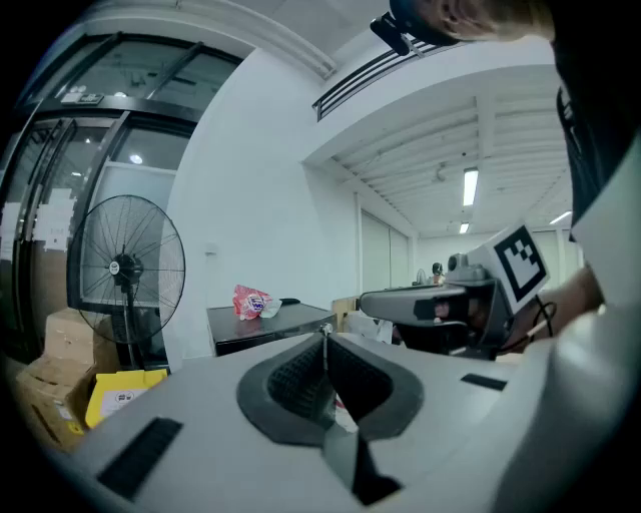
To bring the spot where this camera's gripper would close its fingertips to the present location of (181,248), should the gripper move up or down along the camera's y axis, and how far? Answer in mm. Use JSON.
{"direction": "up", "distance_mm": 92}

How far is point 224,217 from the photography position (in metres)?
1.130

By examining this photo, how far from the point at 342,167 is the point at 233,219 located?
189.0 cm

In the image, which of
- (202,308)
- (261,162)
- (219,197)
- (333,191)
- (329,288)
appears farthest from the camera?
(333,191)

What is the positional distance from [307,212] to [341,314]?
1403 mm

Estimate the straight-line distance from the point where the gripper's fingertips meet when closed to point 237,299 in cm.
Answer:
73.5

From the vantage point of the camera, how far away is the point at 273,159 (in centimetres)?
148.6

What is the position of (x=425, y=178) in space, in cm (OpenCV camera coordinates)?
(181.4, -136.1, 218.4)

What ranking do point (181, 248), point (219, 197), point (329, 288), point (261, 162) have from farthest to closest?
point (329, 288) → point (261, 162) → point (219, 197) → point (181, 248)

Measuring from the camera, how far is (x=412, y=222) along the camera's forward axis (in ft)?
13.656

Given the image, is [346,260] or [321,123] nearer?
[321,123]

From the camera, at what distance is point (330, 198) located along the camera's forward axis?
2.102 metres

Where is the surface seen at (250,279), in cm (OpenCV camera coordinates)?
(-62.8, 20.4, 125.3)

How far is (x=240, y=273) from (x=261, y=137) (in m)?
1.492

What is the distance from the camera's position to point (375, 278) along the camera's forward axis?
2981 mm

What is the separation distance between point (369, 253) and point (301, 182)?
6.057 ft

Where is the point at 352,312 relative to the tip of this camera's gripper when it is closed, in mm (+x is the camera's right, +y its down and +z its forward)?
(417, 743, 1932)

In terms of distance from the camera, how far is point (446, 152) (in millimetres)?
1492

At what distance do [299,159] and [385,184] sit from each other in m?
1.719

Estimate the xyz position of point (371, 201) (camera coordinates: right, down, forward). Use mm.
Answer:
(997, -1103, 2893)

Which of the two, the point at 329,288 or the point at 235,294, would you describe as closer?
the point at 235,294

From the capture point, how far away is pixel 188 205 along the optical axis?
0.921 m

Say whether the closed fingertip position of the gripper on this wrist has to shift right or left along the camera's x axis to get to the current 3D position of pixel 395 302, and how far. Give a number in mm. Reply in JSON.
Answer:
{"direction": "right", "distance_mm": 51}

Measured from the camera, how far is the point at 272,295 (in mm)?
1385

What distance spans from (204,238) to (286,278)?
83.5 cm

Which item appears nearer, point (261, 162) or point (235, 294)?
point (235, 294)

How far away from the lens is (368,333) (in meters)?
1.652
